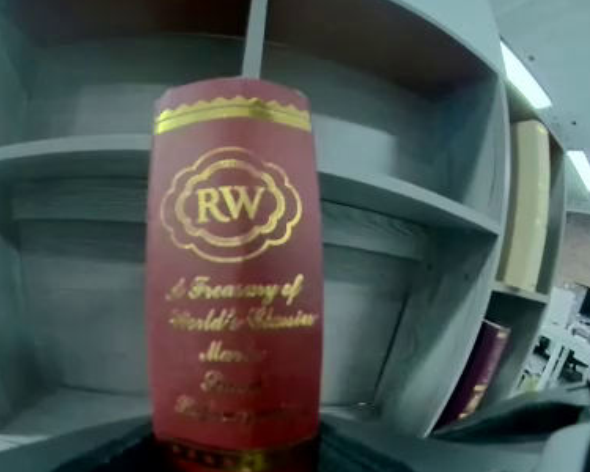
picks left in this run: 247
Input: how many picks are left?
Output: 247 picks
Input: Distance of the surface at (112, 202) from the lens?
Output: 9.1 inches
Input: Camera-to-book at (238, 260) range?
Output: 2.3 inches
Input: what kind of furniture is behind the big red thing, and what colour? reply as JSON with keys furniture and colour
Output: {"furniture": "shelving unit", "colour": "grey"}
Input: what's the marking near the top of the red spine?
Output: It has the letters RW in gold inside a scalloped double-line frame.
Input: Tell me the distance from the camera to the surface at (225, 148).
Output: 2.6 inches
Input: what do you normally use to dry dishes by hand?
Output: A dish towel
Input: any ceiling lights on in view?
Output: Yes, there are lit ceiling lights at the upper right.
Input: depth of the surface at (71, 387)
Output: 8.6 inches
